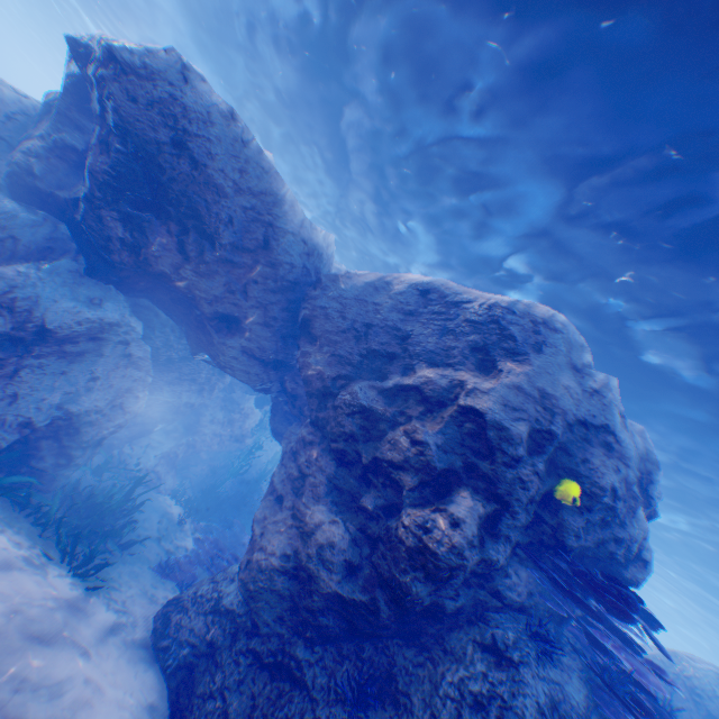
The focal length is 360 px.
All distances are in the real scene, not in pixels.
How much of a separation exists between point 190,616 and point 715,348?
1202 centimetres

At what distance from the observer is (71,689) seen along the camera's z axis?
4.13m

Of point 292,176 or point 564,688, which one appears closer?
point 564,688

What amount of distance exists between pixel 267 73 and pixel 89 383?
11.5 metres

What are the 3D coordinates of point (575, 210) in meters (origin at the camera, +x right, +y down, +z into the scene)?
(4.70, -3.24, 7.82)

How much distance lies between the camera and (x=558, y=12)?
214 inches

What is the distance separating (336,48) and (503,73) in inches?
190

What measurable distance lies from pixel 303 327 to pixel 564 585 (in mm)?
6349

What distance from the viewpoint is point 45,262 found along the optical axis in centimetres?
645

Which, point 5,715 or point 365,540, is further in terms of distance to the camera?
point 365,540

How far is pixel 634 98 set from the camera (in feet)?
18.3

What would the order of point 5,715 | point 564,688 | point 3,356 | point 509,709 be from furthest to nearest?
point 3,356
point 564,688
point 509,709
point 5,715

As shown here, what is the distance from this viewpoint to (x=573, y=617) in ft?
18.7

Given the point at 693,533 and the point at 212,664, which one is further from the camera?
the point at 693,533

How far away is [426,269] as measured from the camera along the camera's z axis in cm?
1477

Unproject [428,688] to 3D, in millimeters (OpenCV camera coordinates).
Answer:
(871, 4142, 4531)

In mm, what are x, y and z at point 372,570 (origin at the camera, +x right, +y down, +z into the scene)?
(187, 3046, 5199)

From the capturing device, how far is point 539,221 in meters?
8.75

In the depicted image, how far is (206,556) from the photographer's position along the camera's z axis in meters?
9.88

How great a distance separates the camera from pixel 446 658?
188 inches

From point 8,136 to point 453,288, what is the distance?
30.2 feet

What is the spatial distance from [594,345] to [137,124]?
40.1 feet

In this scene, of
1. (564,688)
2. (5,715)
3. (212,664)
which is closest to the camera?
(5,715)
